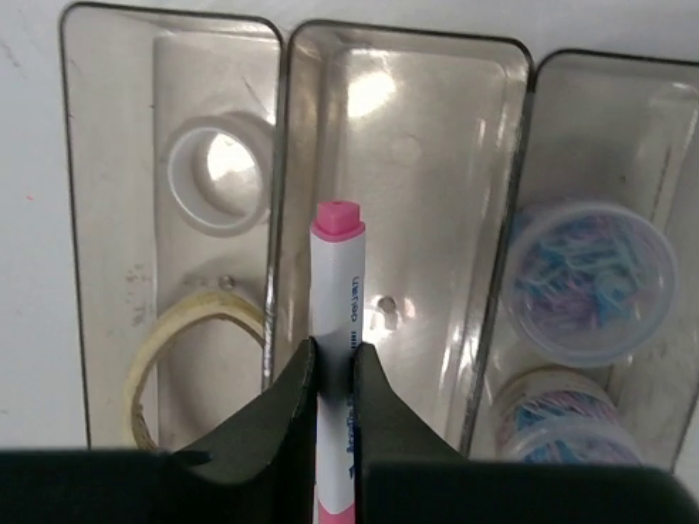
**I'd like the distance from the camera to the tinted three-compartment tray at [533, 75]. (Unit: mm) Roughly is fine.**
172

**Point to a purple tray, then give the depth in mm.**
Not in view.

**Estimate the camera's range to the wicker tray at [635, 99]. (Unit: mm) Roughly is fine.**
Not in view.

